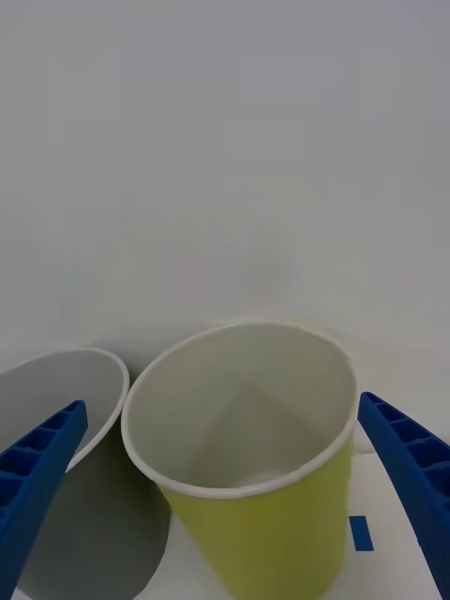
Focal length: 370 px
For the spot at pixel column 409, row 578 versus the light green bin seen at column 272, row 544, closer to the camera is the light green bin seen at column 272, row 544.
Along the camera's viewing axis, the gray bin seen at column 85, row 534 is 323mm out.
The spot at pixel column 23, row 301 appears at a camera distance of 410mm.
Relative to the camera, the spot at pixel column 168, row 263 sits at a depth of 382mm.
